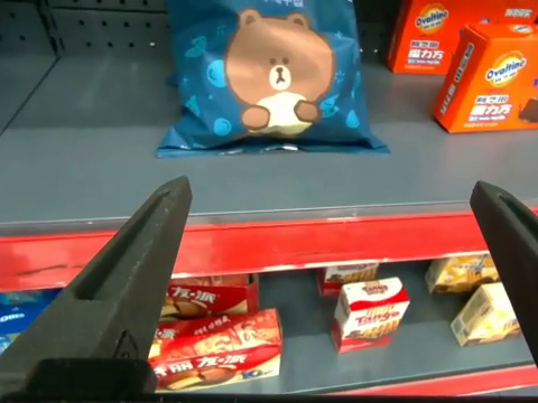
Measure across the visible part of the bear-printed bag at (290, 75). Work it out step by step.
Actual span ≈ 15.8 cm
Edges: (176, 78), (360, 74)
Span in the image = √((360 - 176)² + (78 - 74)²) = 184 px
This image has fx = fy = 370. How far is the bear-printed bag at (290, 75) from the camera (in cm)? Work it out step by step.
Distance from the camera = focal length · actual span / span in the image = 370 · 15.8 / 184 = 31.8 cm
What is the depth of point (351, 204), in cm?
31.5
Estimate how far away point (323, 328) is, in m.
0.665
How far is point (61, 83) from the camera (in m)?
0.403
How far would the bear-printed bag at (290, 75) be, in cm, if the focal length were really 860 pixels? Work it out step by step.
Distance from the camera = focal length · actual span / span in the image = 860 · 15.8 / 184 = 73.8 cm
